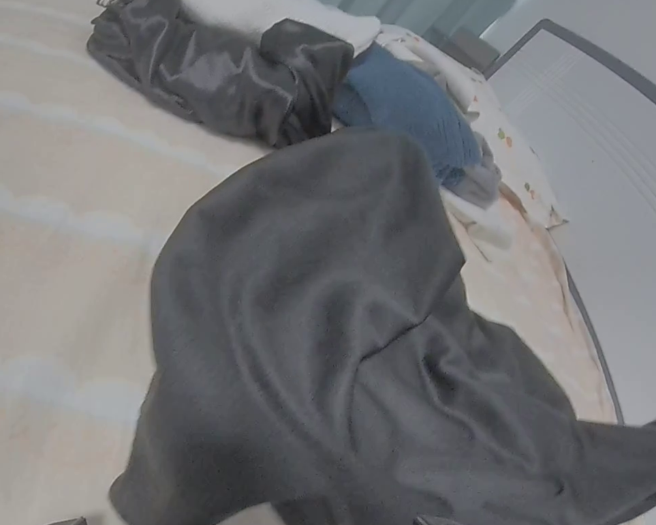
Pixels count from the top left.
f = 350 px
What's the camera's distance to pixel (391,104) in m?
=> 0.345 m
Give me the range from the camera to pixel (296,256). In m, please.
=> 0.182 m
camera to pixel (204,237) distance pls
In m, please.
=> 0.158 m
